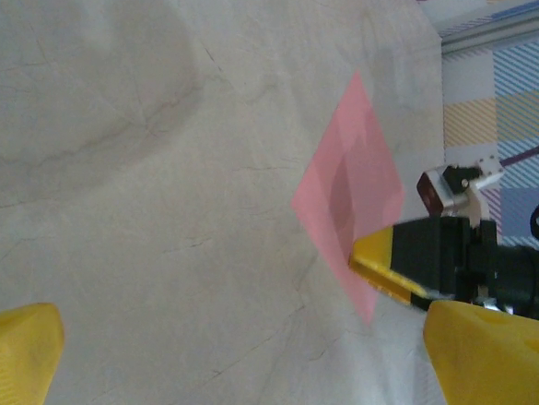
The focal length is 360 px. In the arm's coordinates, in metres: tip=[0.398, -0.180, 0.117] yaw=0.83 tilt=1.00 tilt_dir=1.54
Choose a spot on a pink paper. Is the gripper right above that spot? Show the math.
Pink paper: at (349, 195)
Going straight down, the gripper lands at: (70, 286)
Offset right in the image ≈ 0.272 m
Offset up in the image ≈ 0.059 m
Image right, in the arm's axes = (cos(yaw), sin(yaw)) = (cos(0.83), sin(0.83)) = (0.675, 0.738)
Image up, in the arm's axes = (-sin(yaw), cos(yaw)) = (-0.738, 0.675)
Move = offset right × image right + offset up × image up = 0.272 × (0.675, 0.738) + 0.059 × (-0.738, 0.675) = (0.140, 0.241) m
New position = tip + move = (0.398, -0.180) + (0.140, 0.241) = (0.538, 0.061) m
Length of the move = √(0.140² + 0.241²) = 0.279 m
Lined up (within 0.02 m)? 0.279 ≥ 0.02, so no
